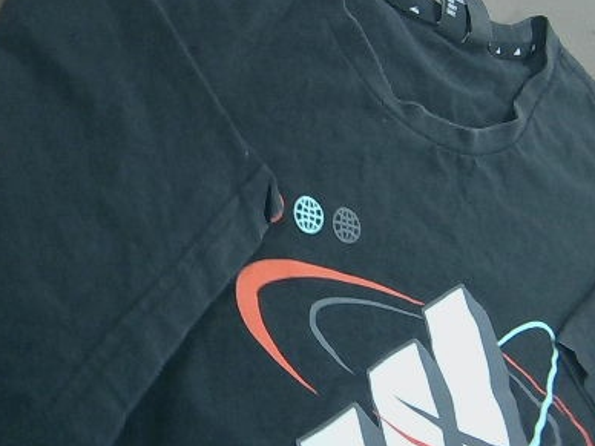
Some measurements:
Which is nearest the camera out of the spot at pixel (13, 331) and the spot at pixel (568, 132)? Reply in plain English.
Of the spot at pixel (13, 331) and the spot at pixel (568, 132), the lower depth value goes to the spot at pixel (13, 331).
